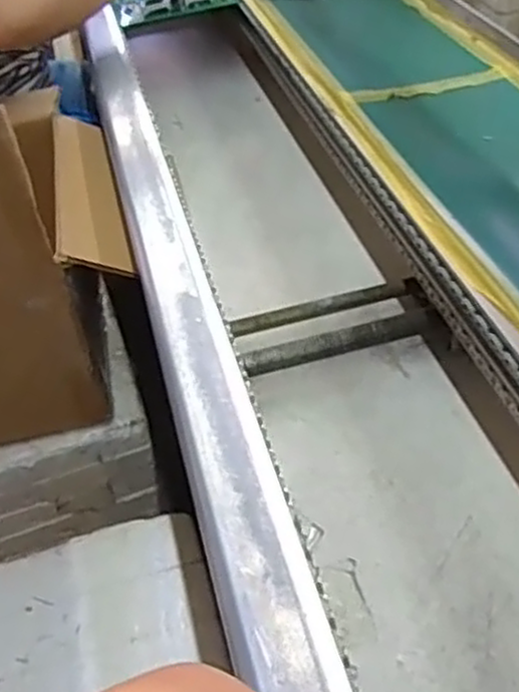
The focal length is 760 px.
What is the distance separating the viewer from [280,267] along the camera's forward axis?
2.478 ft

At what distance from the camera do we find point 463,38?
84.8 cm

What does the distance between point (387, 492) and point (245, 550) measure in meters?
0.18

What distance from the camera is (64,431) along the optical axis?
2.533 feet

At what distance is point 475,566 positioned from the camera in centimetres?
51.1

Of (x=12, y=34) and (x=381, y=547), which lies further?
(x=12, y=34)

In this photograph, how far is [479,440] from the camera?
57.8 centimetres

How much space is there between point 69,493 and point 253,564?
47.5cm

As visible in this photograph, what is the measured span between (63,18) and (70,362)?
46.3 cm

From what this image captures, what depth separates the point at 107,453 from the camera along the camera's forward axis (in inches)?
31.53

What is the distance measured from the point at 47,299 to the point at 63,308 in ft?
0.07

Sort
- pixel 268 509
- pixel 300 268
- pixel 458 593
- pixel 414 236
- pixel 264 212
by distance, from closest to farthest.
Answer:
pixel 268 509 → pixel 458 593 → pixel 414 236 → pixel 300 268 → pixel 264 212

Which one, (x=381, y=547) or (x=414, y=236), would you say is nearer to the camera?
(x=381, y=547)

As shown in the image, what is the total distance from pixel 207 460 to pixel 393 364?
254 millimetres

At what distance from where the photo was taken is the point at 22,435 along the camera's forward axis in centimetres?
75.8

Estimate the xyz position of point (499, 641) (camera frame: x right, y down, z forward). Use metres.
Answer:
(0.143, 0.175, 0.476)

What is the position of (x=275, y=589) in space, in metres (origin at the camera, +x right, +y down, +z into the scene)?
(0.007, 0.120, 0.387)

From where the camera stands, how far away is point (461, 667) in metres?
0.47

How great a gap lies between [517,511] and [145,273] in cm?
31.9

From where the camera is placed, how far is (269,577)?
39.1cm

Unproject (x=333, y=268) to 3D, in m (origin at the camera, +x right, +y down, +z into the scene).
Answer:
(0.073, -0.078, 0.748)

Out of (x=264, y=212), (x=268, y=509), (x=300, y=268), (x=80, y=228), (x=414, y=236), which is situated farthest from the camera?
(x=264, y=212)

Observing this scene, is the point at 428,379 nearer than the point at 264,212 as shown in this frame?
Yes
